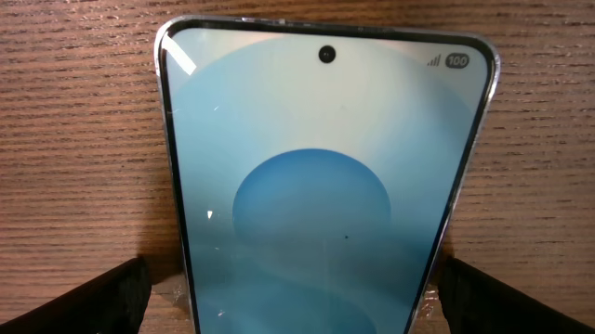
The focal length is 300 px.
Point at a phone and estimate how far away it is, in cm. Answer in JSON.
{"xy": [323, 114], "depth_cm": 6.9}
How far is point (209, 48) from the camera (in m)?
0.063
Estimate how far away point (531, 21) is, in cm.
6.7
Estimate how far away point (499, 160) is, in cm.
8.1
